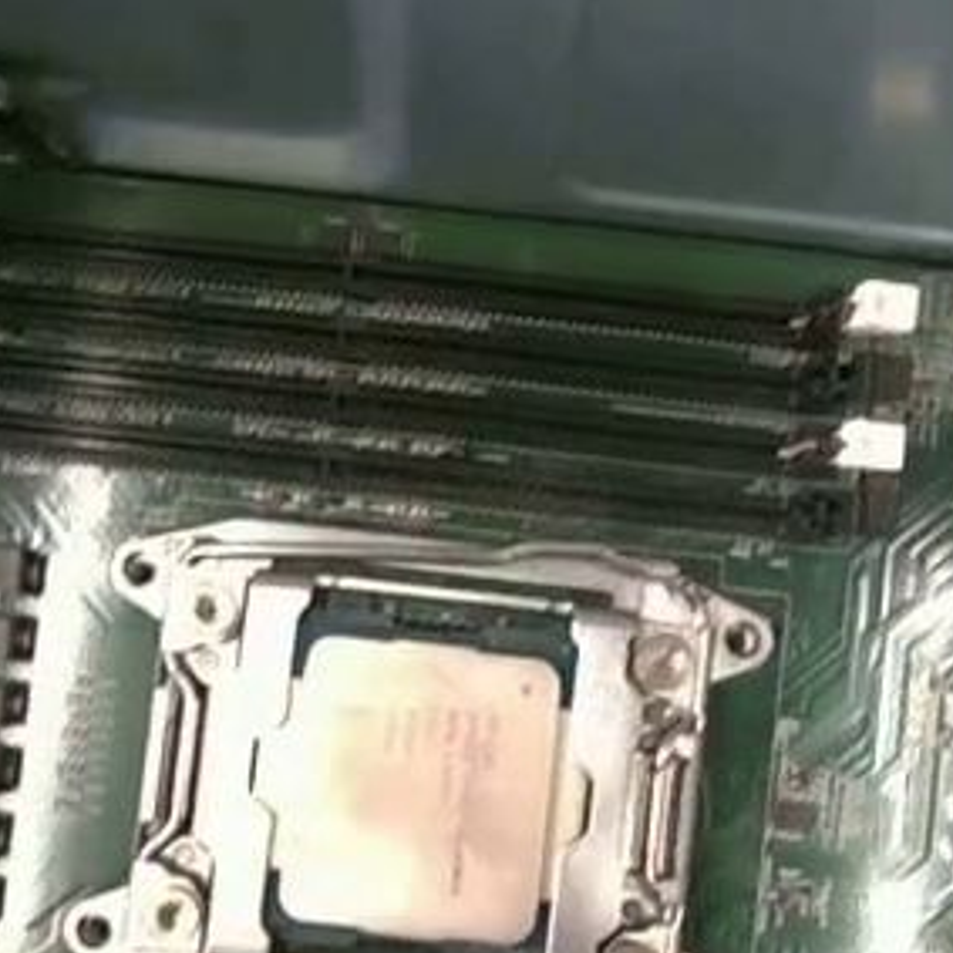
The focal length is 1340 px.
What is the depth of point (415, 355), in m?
0.208
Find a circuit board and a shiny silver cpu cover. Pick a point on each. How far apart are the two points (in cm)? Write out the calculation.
Circuit board: pixel (951, 752), depth ≈ 20.6 cm
Shiny silver cpu cover: pixel (638, 786), depth ≈ 20.0 cm
Offset across the image ≈ 5.0 cm
Depth offset = 20.6 - 20.0 = 0.6 cm
Distance = √(offset across the image² + depth offset²) = √(5.0² + 0.6²) = 5.0 cm
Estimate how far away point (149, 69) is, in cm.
18.7
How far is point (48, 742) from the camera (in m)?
0.207
